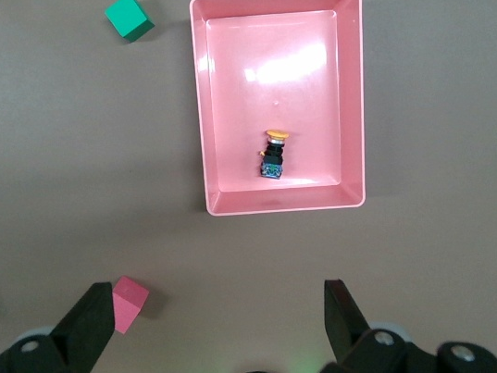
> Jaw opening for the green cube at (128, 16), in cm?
5cm
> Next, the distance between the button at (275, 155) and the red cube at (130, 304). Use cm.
36cm
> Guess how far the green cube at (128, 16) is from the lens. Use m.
0.55m
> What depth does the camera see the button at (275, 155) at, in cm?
60cm
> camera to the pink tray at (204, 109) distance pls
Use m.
0.55m
